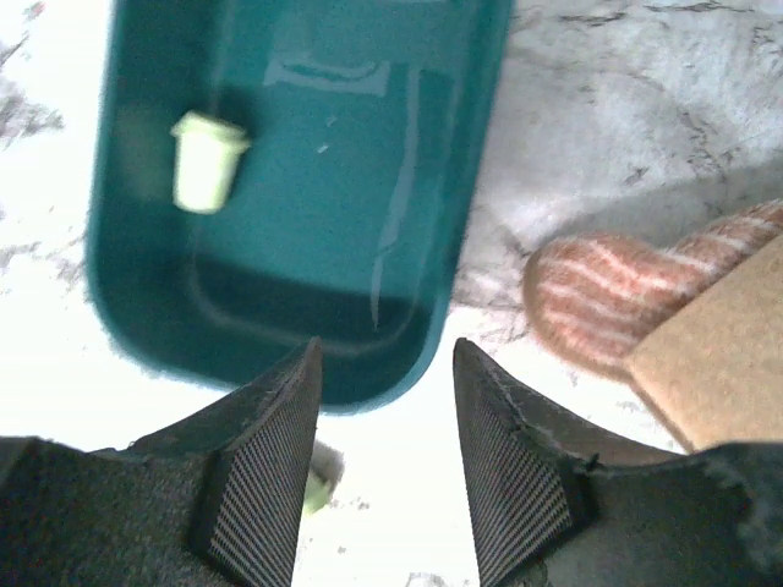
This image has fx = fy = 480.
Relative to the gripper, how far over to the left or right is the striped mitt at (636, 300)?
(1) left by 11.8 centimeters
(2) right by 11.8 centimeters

(2) right by 11.8 centimeters

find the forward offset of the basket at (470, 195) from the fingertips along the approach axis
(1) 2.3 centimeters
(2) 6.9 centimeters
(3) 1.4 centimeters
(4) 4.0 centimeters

(2) 6.9 centimeters

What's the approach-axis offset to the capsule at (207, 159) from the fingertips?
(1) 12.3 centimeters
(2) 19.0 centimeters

(1) 12.3 centimeters

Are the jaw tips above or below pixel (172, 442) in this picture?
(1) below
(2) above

(2) above

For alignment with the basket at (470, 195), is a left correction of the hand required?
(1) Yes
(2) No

(2) No

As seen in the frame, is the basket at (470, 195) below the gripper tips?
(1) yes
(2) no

(2) no

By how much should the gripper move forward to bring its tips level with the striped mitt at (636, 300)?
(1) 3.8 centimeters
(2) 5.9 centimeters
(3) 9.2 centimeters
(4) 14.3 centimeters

(2) 5.9 centimeters

